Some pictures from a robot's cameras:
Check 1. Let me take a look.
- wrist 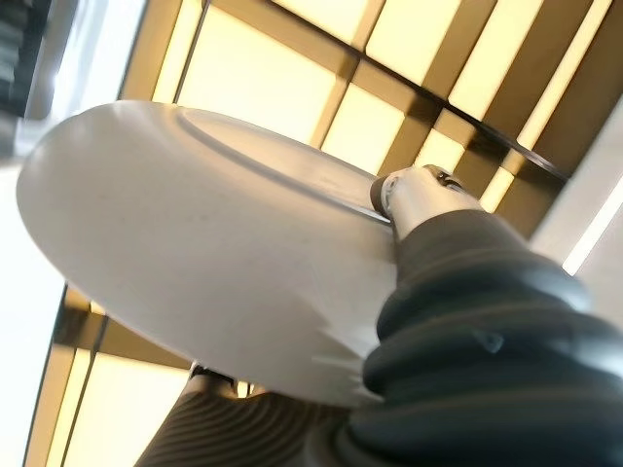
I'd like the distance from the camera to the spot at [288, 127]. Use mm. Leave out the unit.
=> 464
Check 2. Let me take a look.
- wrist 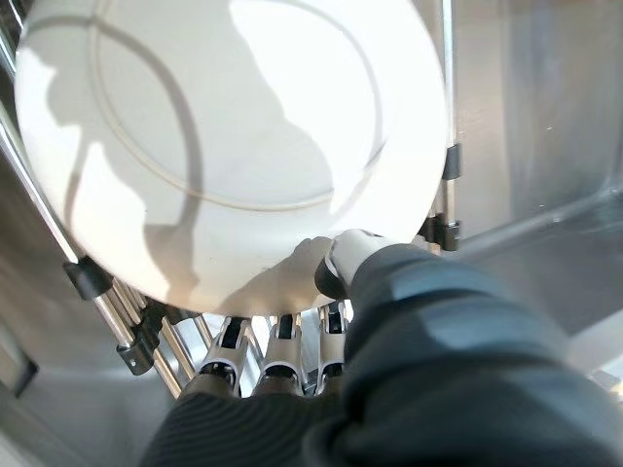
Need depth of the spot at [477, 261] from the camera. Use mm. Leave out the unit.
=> 416
